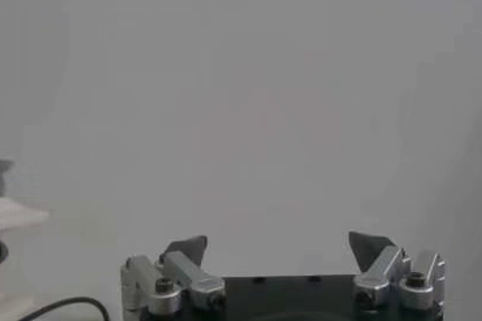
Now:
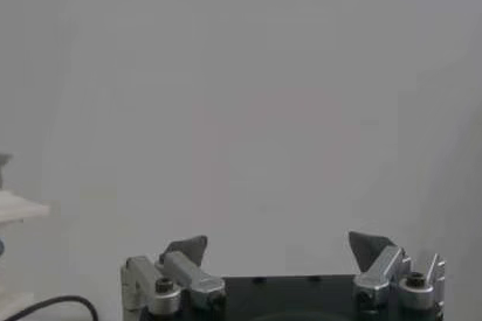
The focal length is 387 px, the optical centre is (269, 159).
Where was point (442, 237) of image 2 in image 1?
[455, 236]
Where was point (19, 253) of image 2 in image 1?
[27, 255]
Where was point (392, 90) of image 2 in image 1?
[401, 86]
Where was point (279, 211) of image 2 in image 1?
[286, 211]
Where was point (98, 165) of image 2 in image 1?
[107, 167]
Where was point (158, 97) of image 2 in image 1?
[164, 98]
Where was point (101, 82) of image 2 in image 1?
[107, 85]
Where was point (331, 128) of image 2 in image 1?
[339, 127]
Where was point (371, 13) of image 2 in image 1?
[378, 7]
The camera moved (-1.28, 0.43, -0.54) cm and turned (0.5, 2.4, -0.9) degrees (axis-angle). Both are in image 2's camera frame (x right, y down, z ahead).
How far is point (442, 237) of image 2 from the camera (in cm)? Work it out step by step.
In image 1: (455, 236)
Lens distortion: small
Corrected for the turn = (455, 236) rotated by (-0.5, -2.4, 0.9) degrees = (435, 241)
Disparity in x = 435 - 442 = -7 px, too small to triangulate
Estimated depth ≈ 56.2 cm
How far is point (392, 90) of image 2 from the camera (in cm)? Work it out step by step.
In image 1: (401, 86)
Lens distortion: small
Corrected for the turn = (401, 86) rotated by (-0.5, -2.4, 0.9) degrees = (384, 92)
Disparity in x = 384 - 392 = -8 px, too small to triangulate
Estimated depth ≈ 56.5 cm
